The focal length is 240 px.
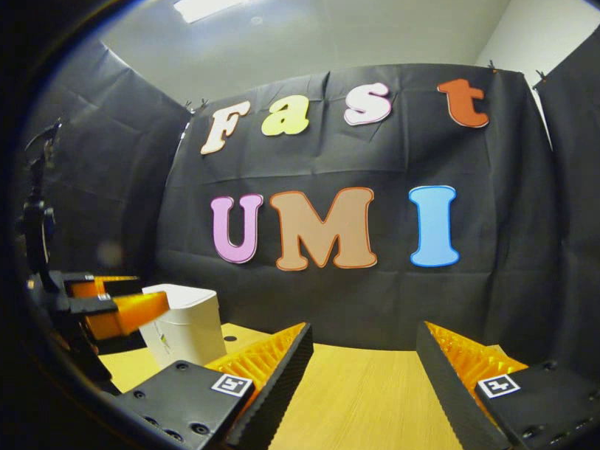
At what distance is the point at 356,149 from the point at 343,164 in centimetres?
8.2

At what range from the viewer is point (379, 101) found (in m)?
0.856

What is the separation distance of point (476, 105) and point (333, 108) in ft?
2.020

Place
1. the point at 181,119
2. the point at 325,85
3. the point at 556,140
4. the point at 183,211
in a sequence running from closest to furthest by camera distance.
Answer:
1. the point at 556,140
2. the point at 325,85
3. the point at 183,211
4. the point at 181,119

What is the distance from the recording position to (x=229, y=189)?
1018 millimetres

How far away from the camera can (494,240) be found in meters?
0.575

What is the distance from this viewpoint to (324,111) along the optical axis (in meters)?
0.945

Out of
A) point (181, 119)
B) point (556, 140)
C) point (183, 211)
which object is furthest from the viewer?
point (181, 119)

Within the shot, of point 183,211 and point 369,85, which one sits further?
point 183,211

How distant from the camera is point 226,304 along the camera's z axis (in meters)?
0.965

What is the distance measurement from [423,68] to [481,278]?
1098 mm

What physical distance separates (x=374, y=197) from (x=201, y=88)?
77.97 inches

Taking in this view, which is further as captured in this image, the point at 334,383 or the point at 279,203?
the point at 279,203

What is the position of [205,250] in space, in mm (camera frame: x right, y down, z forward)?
(-431, 118, 1025)

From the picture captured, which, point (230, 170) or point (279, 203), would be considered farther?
point (230, 170)

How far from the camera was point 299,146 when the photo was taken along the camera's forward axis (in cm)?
93.5

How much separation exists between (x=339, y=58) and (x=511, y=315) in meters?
1.964

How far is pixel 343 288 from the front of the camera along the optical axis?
76.8cm

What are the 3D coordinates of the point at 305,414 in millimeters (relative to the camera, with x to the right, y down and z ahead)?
(-30, 475, 382)

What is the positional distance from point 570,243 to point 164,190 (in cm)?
191.9

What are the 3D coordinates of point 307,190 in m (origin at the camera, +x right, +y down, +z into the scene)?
(0.024, -0.140, 0.863)

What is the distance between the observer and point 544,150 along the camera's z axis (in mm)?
530

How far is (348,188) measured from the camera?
31.49 inches
